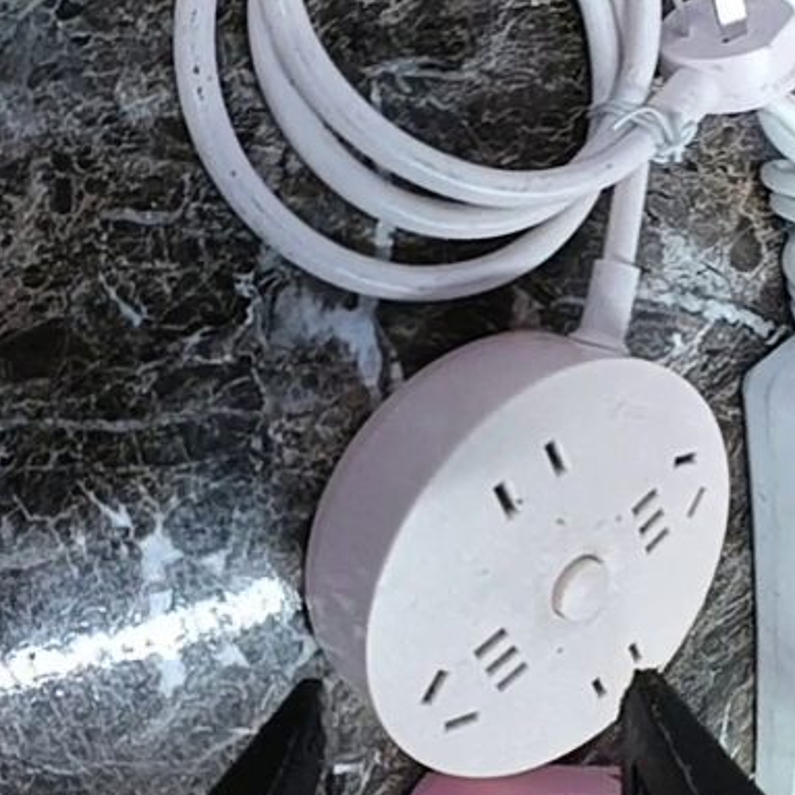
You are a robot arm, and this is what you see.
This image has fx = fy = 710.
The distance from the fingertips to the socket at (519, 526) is 42 mm.
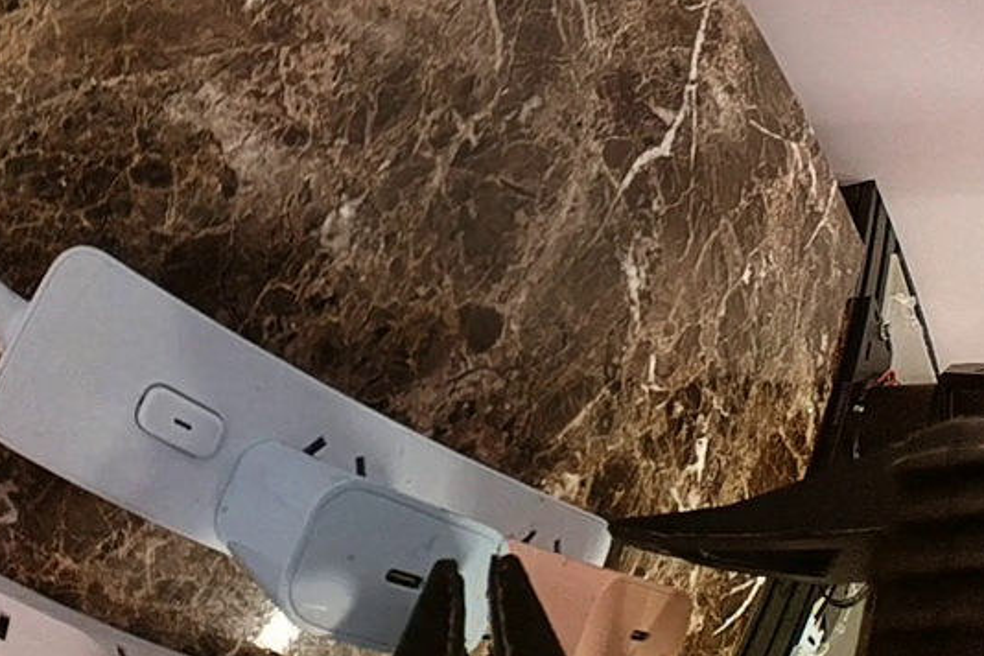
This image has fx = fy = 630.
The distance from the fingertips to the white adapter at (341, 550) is 23 mm.
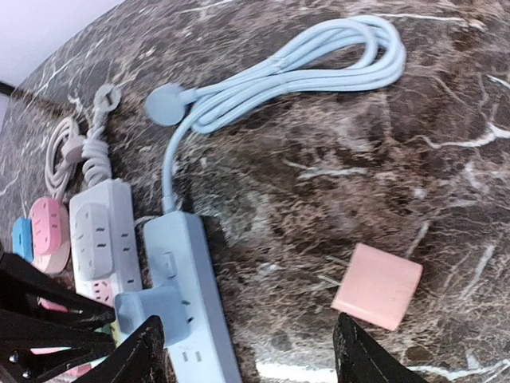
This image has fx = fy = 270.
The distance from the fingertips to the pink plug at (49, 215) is 274 mm.
